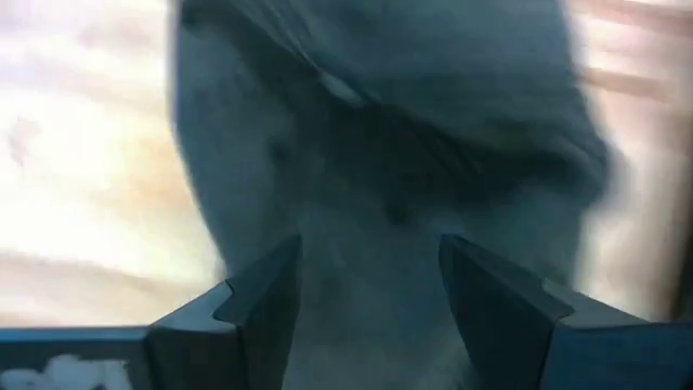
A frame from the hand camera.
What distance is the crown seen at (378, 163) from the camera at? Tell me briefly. 22.4 centimetres.
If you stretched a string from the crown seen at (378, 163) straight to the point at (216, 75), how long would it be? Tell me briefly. approx 11.7 centimetres
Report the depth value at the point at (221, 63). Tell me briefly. Looks like 22.3 centimetres.
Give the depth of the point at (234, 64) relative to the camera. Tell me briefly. Its depth is about 22.3 centimetres.
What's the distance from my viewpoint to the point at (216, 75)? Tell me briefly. Estimated at 22.4 centimetres.
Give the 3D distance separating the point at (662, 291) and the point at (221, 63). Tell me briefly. Around 31.4 centimetres.
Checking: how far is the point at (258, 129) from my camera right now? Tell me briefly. Roughly 22.6 centimetres.
